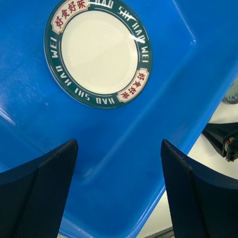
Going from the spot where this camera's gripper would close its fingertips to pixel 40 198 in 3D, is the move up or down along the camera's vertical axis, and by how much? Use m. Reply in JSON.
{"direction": "down", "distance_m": 0.018}

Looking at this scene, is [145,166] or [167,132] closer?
[145,166]

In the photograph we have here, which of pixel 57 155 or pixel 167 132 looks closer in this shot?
pixel 57 155

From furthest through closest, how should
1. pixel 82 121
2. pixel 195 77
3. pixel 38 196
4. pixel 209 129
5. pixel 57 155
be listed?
pixel 209 129, pixel 195 77, pixel 82 121, pixel 57 155, pixel 38 196

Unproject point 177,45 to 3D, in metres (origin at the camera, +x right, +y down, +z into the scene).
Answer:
(0.137, -0.171, 0.451)

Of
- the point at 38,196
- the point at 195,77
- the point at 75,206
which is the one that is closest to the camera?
the point at 38,196

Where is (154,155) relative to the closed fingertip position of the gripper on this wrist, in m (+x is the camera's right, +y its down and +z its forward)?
(0.057, 0.041, 0.159)

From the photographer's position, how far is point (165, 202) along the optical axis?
0.458 m

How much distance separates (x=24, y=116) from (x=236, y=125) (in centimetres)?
44.5

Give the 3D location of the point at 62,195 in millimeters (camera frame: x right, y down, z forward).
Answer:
(-34, 46, 117)

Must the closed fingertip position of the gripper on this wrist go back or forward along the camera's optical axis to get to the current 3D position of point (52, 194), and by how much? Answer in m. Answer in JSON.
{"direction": "back", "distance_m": 0.048}

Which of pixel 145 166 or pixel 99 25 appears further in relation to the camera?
pixel 99 25

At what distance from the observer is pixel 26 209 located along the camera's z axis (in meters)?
0.075

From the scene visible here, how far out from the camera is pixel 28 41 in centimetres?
31.3

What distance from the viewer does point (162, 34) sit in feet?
1.422

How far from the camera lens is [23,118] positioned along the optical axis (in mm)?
311

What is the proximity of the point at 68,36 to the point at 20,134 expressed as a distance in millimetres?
172

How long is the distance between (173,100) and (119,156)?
0.504 ft

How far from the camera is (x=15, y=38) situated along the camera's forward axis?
305 mm

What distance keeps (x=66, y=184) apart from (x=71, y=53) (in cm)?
24.7

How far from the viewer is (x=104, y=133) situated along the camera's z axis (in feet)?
1.229

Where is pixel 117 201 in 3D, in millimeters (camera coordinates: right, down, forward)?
(-2, 124, 290)

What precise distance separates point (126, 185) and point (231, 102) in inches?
17.12

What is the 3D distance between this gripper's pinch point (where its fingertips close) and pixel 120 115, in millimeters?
241

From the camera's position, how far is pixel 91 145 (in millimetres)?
363

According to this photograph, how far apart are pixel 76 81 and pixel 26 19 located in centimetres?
12.4

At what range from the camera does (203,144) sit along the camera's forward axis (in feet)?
1.693
